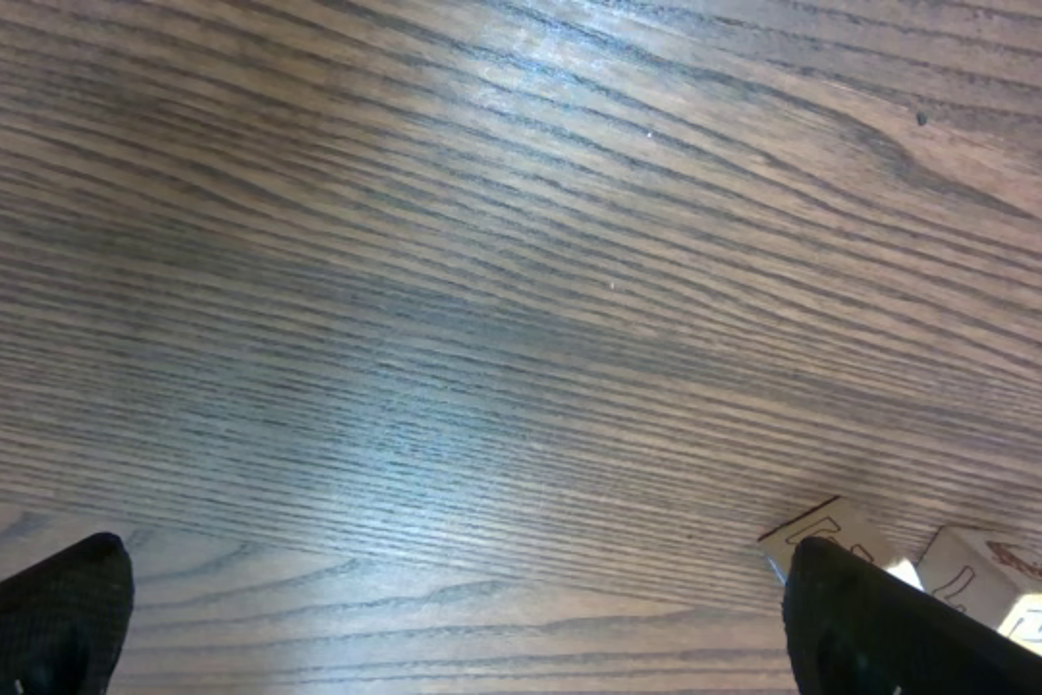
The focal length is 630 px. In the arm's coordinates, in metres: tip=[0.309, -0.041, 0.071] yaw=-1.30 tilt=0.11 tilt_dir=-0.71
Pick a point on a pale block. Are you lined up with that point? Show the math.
Pale block: pixel (985, 572)
Where the gripper would land: (421, 358)
Offset right in the image ≈ 0.176 m
Offset up in the image ≈ -0.071 m
Image right, in the arm's axes = (cos(yaw), sin(yaw)) = (cos(-1.30), sin(-1.30)) = (0.267, -0.964)
Image up, in the arm's axes = (-sin(yaw), cos(yaw)) = (0.964, 0.267)
Move = offset right × image right + offset up × image up = 0.176 × (0.267, -0.964) + (-0.071) × (0.964, 0.267) = (-0.021, -0.189) m
New position = tip + move = (0.309, -0.041) + (-0.021, -0.189) = (0.288, -0.230) m
Distance to move = √((-0.021)² + (-0.189)²) = 0.190 m
Lined up (within 0.02 m)? 0.190 ≥ 0.02, so no
